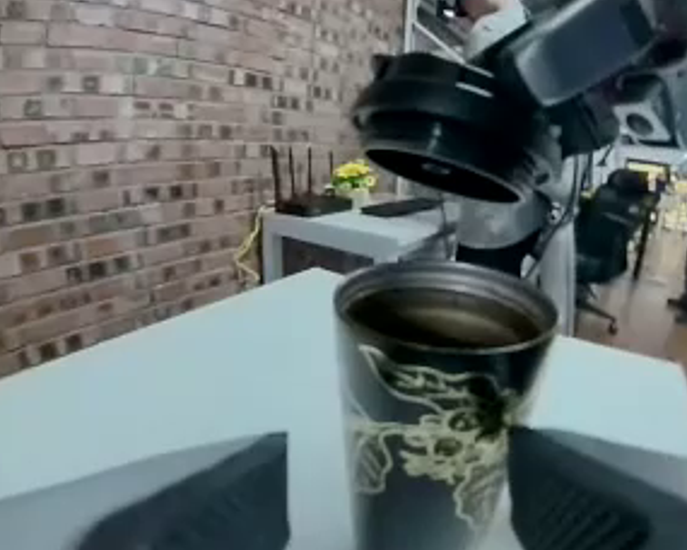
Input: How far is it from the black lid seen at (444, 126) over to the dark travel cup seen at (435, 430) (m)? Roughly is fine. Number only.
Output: 0.10
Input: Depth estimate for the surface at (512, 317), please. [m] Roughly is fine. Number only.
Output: 0.13
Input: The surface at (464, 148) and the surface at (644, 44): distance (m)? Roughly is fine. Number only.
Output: 0.09
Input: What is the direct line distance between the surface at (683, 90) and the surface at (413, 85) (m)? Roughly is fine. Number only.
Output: 0.14
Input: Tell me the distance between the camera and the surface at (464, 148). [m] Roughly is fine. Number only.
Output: 0.11
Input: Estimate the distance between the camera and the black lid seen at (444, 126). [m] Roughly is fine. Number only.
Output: 0.11
